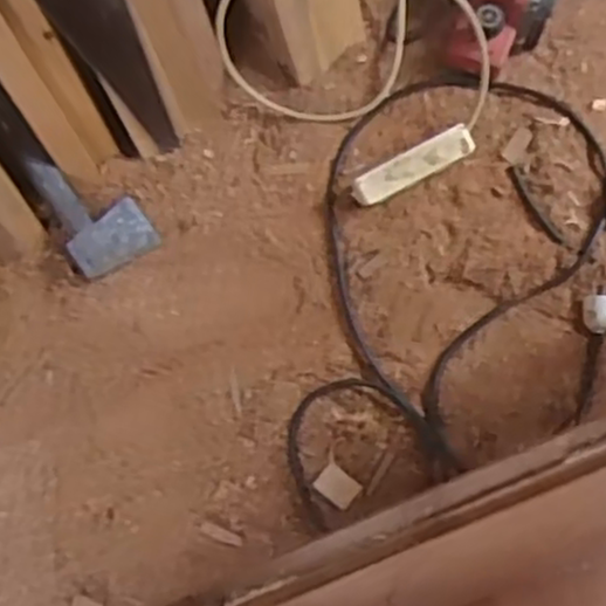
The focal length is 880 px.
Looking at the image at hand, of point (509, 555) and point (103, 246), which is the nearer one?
point (509, 555)

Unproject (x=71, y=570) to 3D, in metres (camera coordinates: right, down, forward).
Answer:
(-0.277, 0.320, 1.057)

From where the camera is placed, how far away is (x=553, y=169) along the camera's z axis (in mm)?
1146

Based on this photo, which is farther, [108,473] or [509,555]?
[108,473]

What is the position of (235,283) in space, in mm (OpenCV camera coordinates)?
(-88, -25, 1146)

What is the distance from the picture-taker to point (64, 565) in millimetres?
1060

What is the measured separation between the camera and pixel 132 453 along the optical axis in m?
1.092

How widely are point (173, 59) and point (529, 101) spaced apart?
47.5 centimetres

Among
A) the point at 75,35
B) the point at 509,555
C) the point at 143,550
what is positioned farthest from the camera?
the point at 143,550

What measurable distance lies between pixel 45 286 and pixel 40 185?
12.8 centimetres

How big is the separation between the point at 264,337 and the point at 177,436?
166 mm

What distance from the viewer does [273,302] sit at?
113.9 cm

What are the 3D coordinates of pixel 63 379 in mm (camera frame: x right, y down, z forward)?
(-298, 95, 1093)

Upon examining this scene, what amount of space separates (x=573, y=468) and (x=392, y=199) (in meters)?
0.724

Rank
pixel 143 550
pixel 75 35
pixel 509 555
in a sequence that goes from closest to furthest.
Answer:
1. pixel 509 555
2. pixel 75 35
3. pixel 143 550

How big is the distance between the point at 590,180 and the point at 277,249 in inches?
16.48

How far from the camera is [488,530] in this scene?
0.441 m

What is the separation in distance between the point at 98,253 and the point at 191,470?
29.7 centimetres

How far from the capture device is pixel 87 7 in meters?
0.910

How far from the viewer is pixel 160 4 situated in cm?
97.2

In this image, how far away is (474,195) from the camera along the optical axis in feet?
3.774

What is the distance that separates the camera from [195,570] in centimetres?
106.7

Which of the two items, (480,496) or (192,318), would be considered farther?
(192,318)
